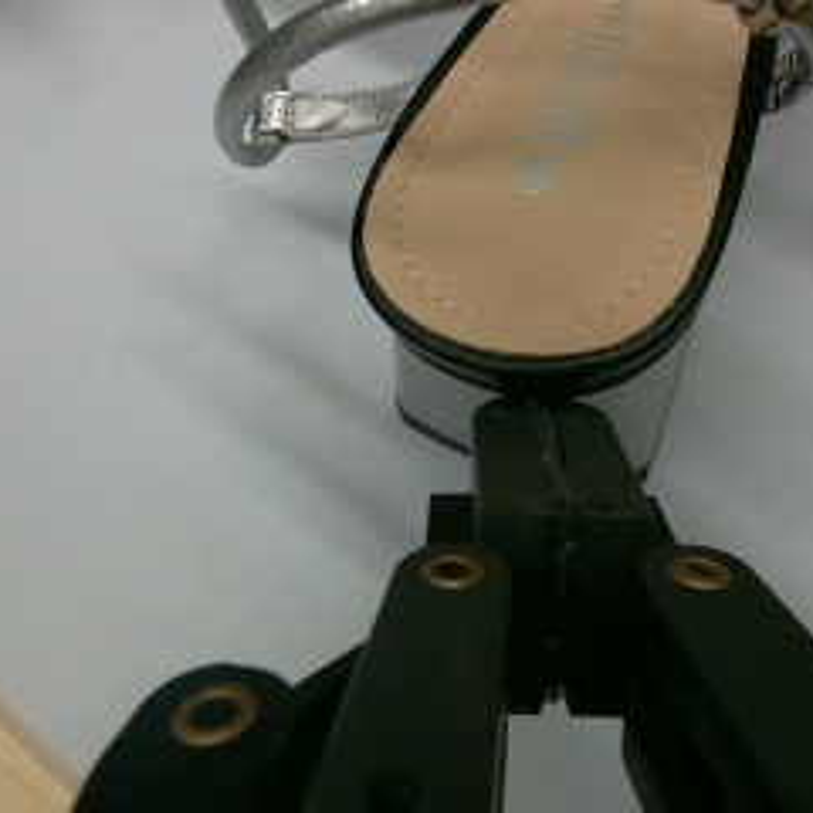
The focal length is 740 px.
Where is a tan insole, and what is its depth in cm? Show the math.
Position in the image: (587, 174)
Opposite edges: (408, 129), (713, 205)
Span in the image = √((713 - 408)² + (205 - 129)²) = 314 px
Actual span ≈ 4.9 cm
Distance = focal length · actual span / span in the image = 740 · 4.9 / 314 = 11.5 cm
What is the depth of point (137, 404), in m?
0.153
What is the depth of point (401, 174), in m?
0.113
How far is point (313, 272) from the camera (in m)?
0.164
